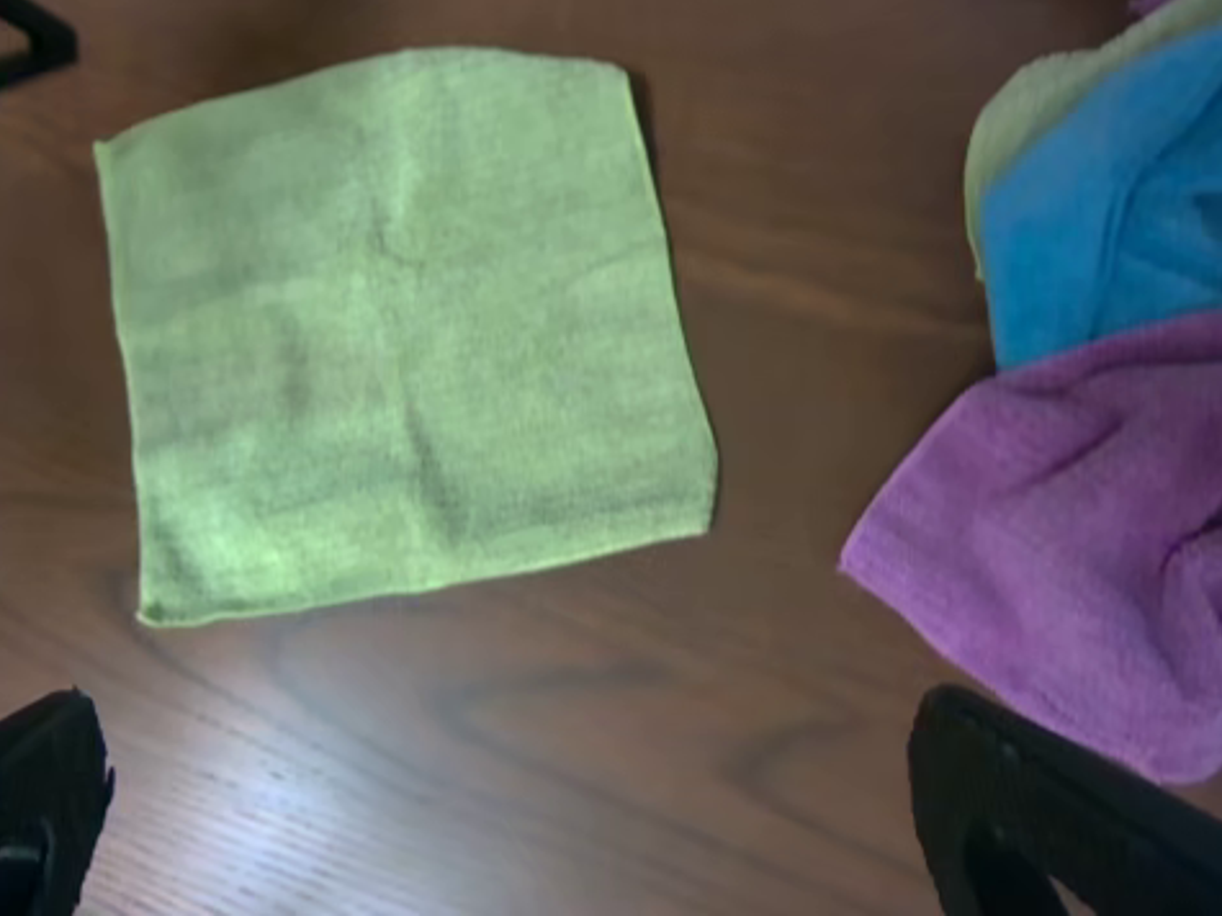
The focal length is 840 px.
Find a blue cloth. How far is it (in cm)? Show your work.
Location: (1146, 230)
Edges: (1133, 63), (1186, 312)
Apparent span = sqrt((1186 - 1133)^2 + (312 - 63)^2) = 255 px
Physical span: about 10.5 cm
Depth = focal length * physical span / apparent span = 840 * 10.5 / 255 = 34.6 cm
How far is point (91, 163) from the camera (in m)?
0.493
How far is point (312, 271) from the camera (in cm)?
45.3
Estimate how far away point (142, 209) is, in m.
0.479
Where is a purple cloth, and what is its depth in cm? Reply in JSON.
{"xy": [1086, 539], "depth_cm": 32.0}
